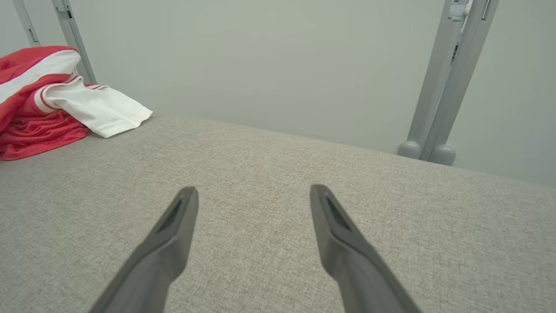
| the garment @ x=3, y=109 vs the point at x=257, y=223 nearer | The point at x=257, y=223 |
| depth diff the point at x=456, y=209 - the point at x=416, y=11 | -9.7 inches |
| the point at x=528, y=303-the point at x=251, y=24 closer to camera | The point at x=528, y=303 |
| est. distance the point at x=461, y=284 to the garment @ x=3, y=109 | 17.8 inches |
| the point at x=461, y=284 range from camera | 6.7 inches |
